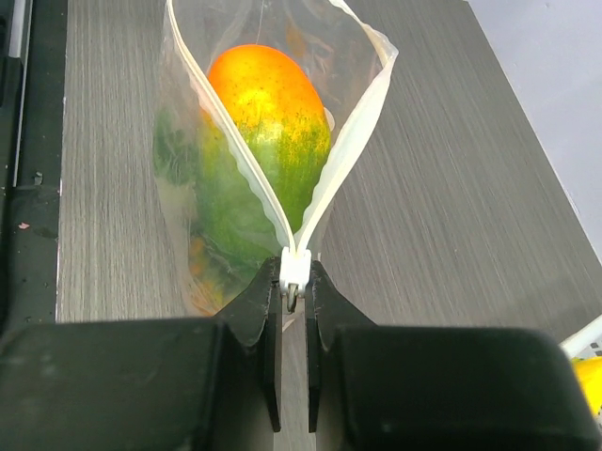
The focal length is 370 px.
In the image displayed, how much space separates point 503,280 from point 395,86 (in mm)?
318

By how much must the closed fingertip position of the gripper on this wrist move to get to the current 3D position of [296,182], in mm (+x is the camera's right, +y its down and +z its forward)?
(0, -36, 10)

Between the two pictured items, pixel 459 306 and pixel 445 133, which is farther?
pixel 445 133

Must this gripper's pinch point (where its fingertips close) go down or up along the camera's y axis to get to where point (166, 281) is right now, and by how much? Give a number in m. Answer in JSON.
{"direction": "down", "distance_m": 0.034}

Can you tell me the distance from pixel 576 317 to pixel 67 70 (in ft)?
2.267

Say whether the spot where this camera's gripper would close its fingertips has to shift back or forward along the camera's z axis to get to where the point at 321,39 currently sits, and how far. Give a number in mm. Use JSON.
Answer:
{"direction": "forward", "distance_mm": 63}

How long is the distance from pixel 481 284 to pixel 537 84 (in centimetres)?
39.6

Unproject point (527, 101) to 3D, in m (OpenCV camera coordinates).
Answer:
(0.394, -0.216, 0.640)

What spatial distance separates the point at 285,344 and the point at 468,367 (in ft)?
1.105

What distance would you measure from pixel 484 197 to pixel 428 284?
0.181m

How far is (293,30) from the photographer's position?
220mm

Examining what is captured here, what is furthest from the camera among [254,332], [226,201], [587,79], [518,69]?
[518,69]

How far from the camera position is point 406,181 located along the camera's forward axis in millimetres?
486

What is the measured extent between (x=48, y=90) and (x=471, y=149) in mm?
554

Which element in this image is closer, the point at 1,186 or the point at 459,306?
the point at 1,186

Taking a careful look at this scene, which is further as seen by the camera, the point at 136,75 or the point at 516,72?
the point at 516,72

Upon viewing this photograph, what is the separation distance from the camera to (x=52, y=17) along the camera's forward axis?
42.3 cm

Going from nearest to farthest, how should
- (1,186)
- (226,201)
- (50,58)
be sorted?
(226,201) < (1,186) < (50,58)

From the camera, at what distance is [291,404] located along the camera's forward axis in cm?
33.2

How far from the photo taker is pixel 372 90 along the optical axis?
0.534 ft

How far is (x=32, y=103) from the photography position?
0.377 m

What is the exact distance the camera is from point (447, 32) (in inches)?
26.30

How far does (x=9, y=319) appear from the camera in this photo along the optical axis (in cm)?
29.9

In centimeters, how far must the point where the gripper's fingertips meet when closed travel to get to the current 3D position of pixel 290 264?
3.2

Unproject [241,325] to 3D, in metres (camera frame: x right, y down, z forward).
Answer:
(-0.013, 0.022, 0.081)

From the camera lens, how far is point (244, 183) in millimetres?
137

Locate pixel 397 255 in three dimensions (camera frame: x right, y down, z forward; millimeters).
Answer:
(112, 36, 435)
